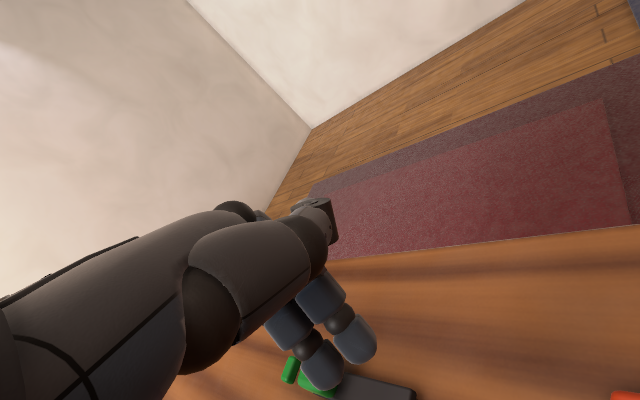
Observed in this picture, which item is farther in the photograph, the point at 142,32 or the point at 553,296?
the point at 142,32

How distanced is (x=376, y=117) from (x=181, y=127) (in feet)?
5.399

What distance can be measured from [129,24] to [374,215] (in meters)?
2.552

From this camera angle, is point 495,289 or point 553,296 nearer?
point 553,296

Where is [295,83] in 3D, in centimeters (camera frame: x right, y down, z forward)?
(-25.5, -121.3, 327.4)

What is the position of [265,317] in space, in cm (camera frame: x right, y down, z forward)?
(-1.4, 3.0, 7.9)

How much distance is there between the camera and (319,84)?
3178 millimetres

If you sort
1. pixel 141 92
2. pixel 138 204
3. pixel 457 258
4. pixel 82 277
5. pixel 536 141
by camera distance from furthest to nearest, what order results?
pixel 141 92 → pixel 138 204 → pixel 536 141 → pixel 457 258 → pixel 82 277

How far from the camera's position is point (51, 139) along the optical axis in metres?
2.072

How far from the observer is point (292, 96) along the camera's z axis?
3.424m

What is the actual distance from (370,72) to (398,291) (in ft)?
9.618

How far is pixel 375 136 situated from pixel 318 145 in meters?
0.912

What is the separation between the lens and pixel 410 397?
0.611ft

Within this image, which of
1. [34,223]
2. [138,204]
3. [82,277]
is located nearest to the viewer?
[82,277]

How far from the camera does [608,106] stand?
1.127 m

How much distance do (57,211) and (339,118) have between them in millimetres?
2435

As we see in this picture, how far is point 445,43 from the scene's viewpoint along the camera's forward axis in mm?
2461

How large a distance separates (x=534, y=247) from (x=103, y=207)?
8.425 ft

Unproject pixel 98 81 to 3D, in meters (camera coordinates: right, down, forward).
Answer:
(-1.642, -0.878, 2.330)

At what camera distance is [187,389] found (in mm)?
382

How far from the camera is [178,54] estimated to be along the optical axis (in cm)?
279.9

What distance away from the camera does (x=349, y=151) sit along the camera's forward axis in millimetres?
2544
